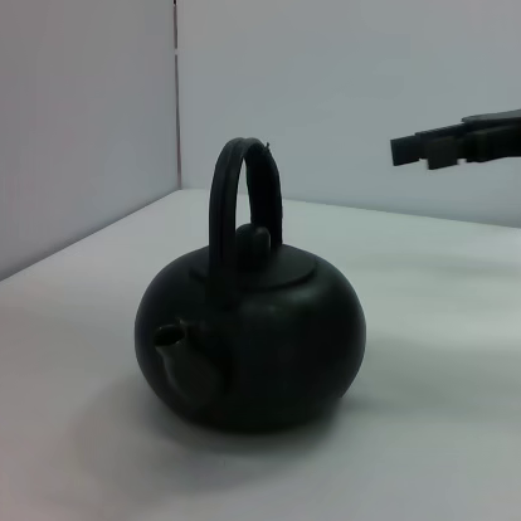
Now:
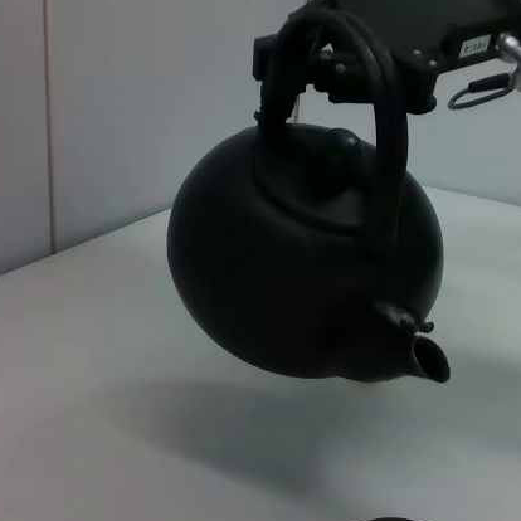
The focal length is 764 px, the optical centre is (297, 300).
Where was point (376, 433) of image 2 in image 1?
[279, 476]
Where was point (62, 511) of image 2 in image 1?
out of view
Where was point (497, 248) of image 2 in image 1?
[390, 260]
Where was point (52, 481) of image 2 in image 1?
out of view
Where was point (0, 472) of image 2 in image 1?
out of view
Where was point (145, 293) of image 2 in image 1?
[27, 353]
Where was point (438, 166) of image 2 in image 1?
[326, 183]
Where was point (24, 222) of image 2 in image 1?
out of view
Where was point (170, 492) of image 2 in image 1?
out of view
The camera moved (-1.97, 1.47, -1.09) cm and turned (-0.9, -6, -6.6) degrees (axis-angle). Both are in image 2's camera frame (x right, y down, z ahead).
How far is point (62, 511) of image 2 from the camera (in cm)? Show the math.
Same point in image 1: out of view, so can't triangulate
Depth: about 33.2 cm
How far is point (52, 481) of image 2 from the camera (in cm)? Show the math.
Same point in image 1: out of view, so can't triangulate
Depth: about 34.8 cm
